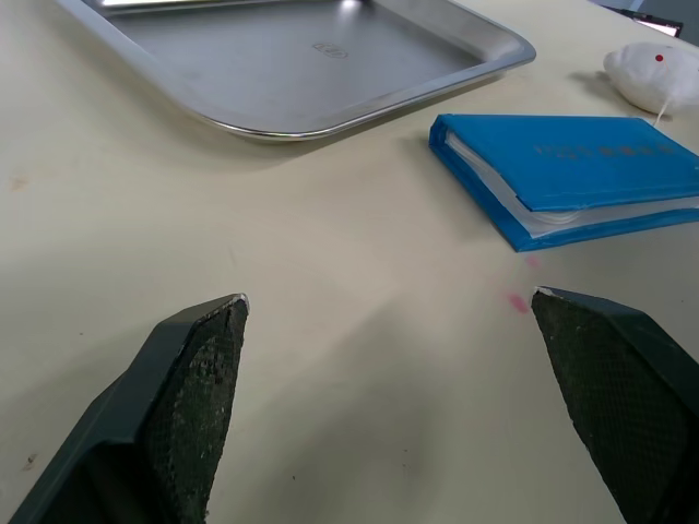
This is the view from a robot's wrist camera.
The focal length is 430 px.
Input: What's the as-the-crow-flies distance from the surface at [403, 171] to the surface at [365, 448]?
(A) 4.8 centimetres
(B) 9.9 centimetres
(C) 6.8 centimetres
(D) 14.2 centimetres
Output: (D) 14.2 centimetres
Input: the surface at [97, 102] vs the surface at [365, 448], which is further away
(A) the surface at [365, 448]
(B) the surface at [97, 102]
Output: (B) the surface at [97, 102]
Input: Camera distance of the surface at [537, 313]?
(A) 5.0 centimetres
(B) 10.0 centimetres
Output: (B) 10.0 centimetres
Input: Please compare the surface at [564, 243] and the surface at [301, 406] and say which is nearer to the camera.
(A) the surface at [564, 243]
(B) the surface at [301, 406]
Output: (B) the surface at [301, 406]
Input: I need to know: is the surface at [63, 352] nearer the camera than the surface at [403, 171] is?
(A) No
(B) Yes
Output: (B) Yes
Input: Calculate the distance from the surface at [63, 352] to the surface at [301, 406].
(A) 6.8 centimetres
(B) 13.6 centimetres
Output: (A) 6.8 centimetres
